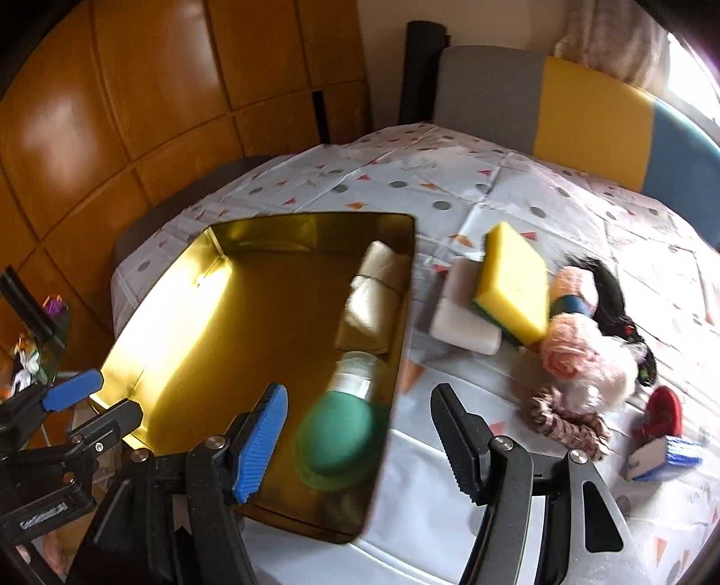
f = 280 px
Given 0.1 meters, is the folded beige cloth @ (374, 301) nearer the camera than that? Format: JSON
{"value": false}
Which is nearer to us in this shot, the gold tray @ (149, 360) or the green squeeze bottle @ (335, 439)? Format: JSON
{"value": "green squeeze bottle"}
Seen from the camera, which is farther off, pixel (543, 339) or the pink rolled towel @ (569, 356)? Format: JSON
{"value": "pixel (543, 339)"}
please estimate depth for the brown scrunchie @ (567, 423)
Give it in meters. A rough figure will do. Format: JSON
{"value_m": 0.15}
